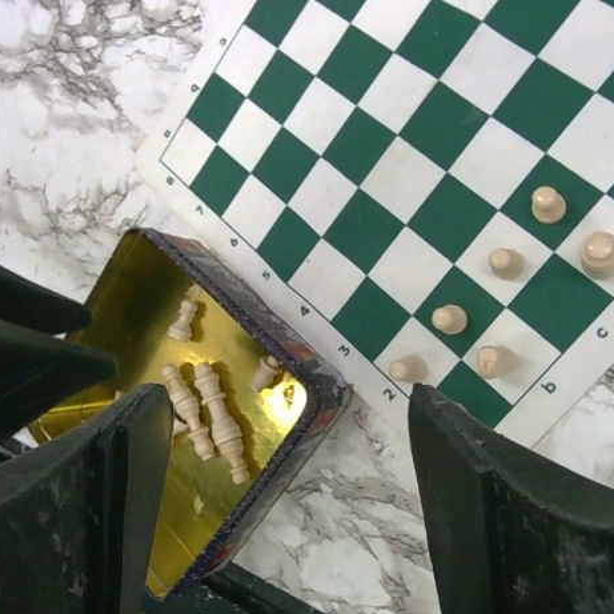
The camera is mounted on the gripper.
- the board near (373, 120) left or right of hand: right
